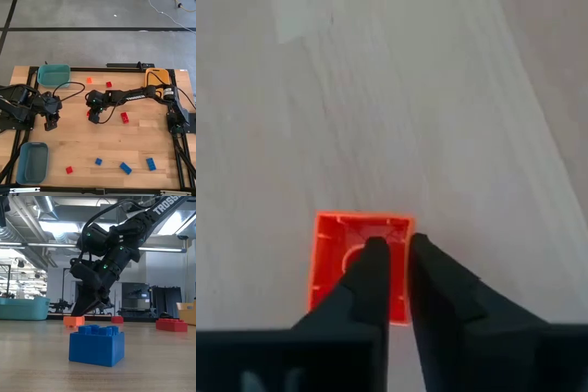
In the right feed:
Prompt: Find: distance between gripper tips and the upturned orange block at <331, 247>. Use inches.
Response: 0.9 in

